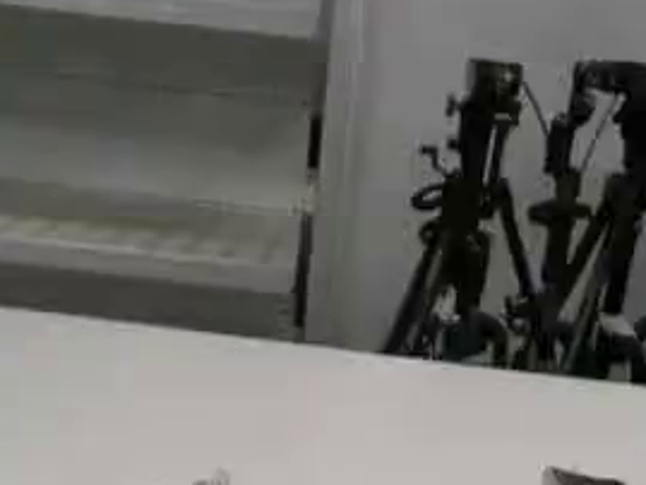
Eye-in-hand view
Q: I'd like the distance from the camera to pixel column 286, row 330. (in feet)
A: The depth of pixel column 286, row 330 is 5.1 feet.
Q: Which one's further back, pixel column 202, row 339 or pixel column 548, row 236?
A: Measured from the camera, the farther of pixel column 202, row 339 and pixel column 548, row 236 is pixel column 548, row 236.
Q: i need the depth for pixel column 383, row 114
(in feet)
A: From the viewpoint of this photo, pixel column 383, row 114 is 5.3 feet away.
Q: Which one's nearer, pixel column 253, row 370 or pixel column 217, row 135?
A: Comparing pixel column 253, row 370 with pixel column 217, row 135, the nearer to the camera is pixel column 253, row 370.
